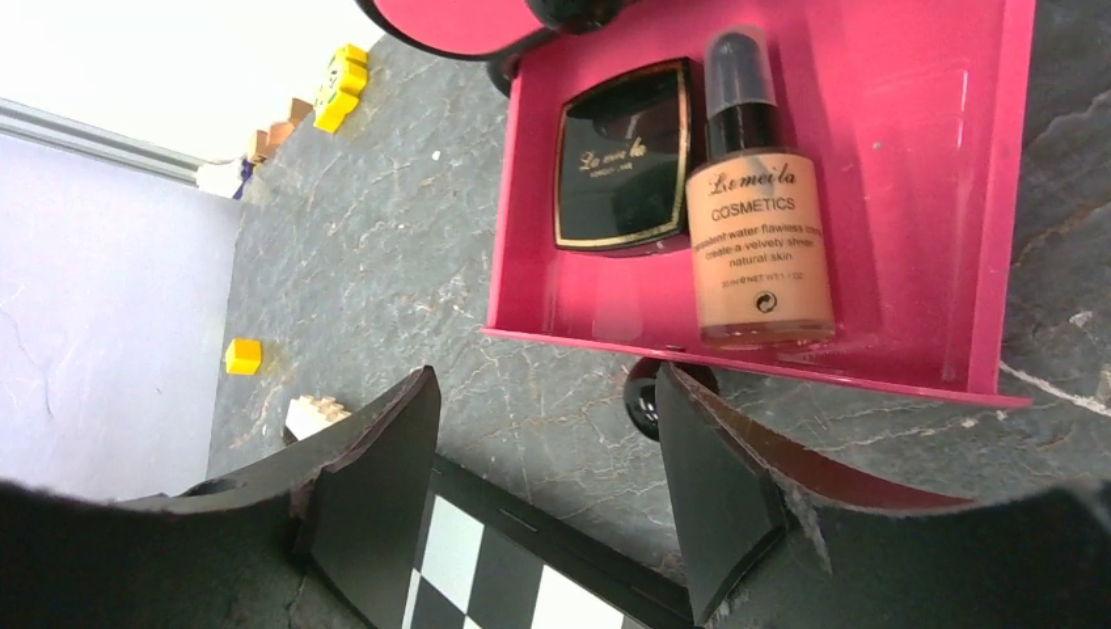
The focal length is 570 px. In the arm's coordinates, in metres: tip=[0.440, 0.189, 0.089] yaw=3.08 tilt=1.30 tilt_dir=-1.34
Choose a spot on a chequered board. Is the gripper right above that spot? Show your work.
Chequered board: pixel (484, 586)
Going straight down, the gripper lands at: (644, 397)
Gap right in the picture ~ -0.078 m
Gap up in the picture ~ -0.064 m
Picture right, in the arm's axes = (cos(yaw), sin(yaw)) = (cos(3.08), sin(3.08)) = (-0.998, 0.062)
Picture up, in the arm's axes = (-sin(yaw), cos(yaw)) = (-0.062, -0.998)
Move = gap right * picture right + gap up * picture up = -0.078 * (-0.998, 0.062) + (-0.064) * (-0.062, -0.998) = (0.082, 0.059) m
Target = tip + move = (0.440, 0.189) + (0.082, 0.059) = (0.522, 0.248) m
Distance to move = sqrt(0.082**2 + 0.059**2) = 0.101 m
Lined up (within 0.02 m)? 0.101 >= 0.02, so no
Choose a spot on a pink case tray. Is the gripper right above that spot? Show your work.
Pink case tray: pixel (900, 71)
Going straight down, the gripper lands at: (644, 397)
Gap right in the picture ~ 0.082 m
Gap up in the picture ~ 0.085 m
Picture right, in the arm's axes = (cos(yaw), sin(yaw)) = (cos(3.08), sin(3.08)) = (-0.998, 0.062)
Picture up, in the arm's axes = (-sin(yaw), cos(yaw)) = (-0.062, -0.998)
Move = gap right * picture right + gap up * picture up = 0.082 * (-0.998, 0.062) + 0.085 * (-0.062, -0.998) = (-0.087, -0.080) m
Target = tip + move = (0.440, 0.189) + (-0.087, -0.080) = (0.353, 0.109) m
Distance to move = sqrt((-0.087)**2 + (-0.080)**2) = 0.118 m
Lined up (within 0.02 m)? 0.118 >= 0.02, so no
